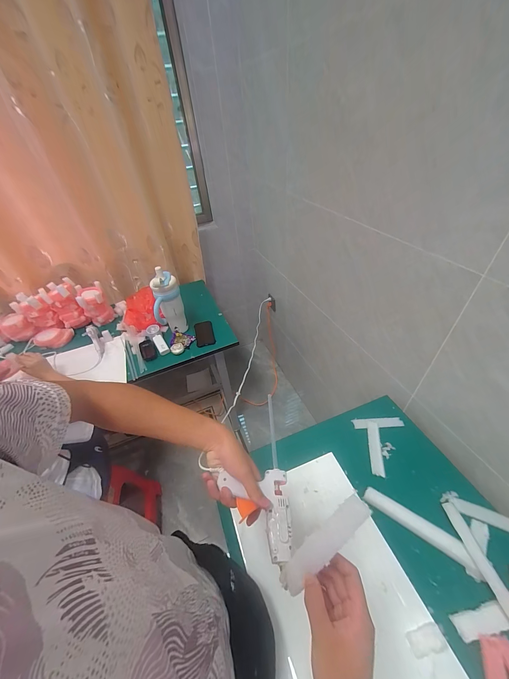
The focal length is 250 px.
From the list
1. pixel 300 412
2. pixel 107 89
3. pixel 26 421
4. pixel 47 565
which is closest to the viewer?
pixel 47 565

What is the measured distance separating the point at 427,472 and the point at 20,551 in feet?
2.601

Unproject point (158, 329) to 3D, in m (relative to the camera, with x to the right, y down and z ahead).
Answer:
(-0.419, -0.044, 1.110)

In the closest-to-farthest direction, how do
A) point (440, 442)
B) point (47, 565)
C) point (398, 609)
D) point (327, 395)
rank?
point (47, 565)
point (398, 609)
point (440, 442)
point (327, 395)

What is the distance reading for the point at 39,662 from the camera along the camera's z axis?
0.526ft

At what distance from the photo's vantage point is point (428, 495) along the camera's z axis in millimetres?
604

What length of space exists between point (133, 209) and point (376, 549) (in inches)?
61.23

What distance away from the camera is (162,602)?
266mm

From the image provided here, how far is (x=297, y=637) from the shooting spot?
479mm

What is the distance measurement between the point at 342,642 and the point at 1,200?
163.7 centimetres

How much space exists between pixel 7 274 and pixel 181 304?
0.827m

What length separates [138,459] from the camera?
1563 mm

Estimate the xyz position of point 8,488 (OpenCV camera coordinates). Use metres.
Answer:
(-0.210, 0.127, 0.216)

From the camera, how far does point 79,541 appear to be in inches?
9.13

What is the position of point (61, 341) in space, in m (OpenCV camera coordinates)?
(-0.873, 0.008, 1.146)

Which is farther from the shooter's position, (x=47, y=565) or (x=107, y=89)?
(x=107, y=89)

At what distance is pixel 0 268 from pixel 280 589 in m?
1.581

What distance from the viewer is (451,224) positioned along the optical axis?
0.513 m

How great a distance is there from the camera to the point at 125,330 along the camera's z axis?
1.160 meters

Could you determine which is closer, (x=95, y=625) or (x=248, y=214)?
(x=95, y=625)

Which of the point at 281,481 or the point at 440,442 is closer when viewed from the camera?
the point at 281,481

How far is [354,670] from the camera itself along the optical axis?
246mm

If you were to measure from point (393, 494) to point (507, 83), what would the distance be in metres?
0.803
